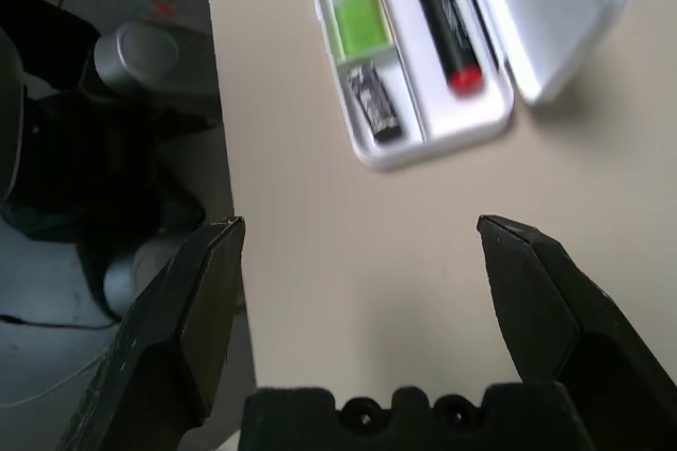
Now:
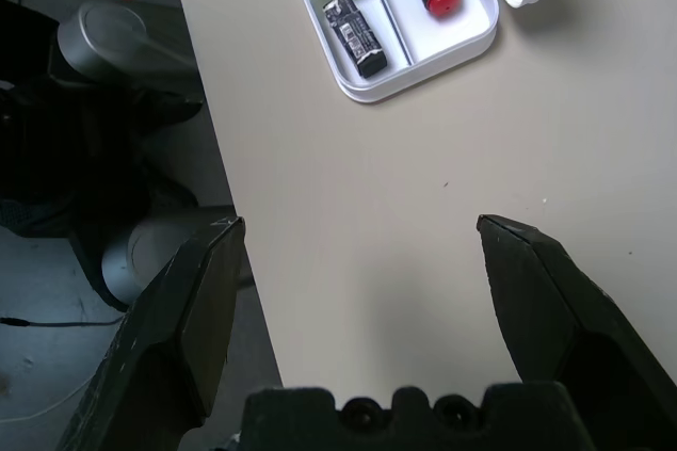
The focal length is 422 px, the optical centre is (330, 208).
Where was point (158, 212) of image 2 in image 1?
[165, 231]
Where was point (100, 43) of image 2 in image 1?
[133, 62]
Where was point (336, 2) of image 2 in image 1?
[360, 72]
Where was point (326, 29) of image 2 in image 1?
[348, 93]
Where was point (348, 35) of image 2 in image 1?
[367, 104]
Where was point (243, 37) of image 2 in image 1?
[268, 88]
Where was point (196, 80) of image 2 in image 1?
[217, 105]
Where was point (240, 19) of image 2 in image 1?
[267, 70]
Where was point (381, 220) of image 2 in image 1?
[379, 284]
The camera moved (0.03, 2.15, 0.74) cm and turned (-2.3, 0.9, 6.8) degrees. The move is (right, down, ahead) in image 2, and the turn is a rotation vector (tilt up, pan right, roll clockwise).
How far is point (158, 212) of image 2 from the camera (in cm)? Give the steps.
Same point in image 1: (165, 231)
Lens distortion: small
Without the rotation = (165, 231) rotated by (2.3, -0.9, -6.8) degrees = (161, 234)
Parallax in y = 234 - 212 = 22 px
Pixels from centre = 234 - 208 = 26 px
Depth = (focal length * move down - pixels from centre * move ahead) / parallax = (422 * 2.15 - 26 * 0.74) / 22 = (907.3 - 19.24) / 22 = 888.06 / 22 = 40.4 cm
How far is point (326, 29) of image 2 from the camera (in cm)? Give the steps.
Same point in image 1: (348, 93)
Lens distortion: small
Without the rotation = (348, 93) rotated by (2.3, -0.9, -6.8) degrees = (327, 74)
Parallax in y = 74 - 29 = 45 px
Pixels from centre = 74 - 208 = -134 px
Depth = (focal length * move down - pixels from centre * move ahead) / parallax = (422 * 2.15 - (-134) * 0.74) / 45 = (907.3 - (-99.16)) / 45 = 1006.46 / 45 = 22.4 cm
